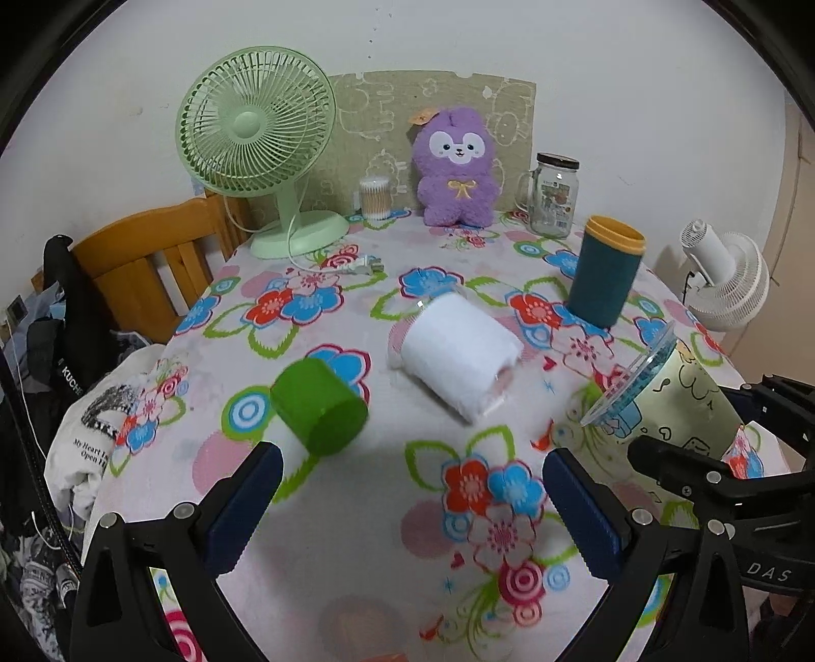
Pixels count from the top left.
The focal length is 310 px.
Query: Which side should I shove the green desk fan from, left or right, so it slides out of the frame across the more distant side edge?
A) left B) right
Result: A
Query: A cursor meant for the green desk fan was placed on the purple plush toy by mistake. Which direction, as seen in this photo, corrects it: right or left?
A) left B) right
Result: A
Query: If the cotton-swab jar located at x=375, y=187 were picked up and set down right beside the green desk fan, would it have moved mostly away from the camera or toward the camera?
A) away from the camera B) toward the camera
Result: B
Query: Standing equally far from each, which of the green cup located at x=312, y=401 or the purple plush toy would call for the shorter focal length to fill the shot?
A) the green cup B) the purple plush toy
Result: B
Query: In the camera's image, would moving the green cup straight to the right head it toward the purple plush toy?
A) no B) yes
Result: B
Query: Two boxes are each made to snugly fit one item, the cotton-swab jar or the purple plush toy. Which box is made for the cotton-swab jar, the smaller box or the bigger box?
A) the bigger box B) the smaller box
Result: B
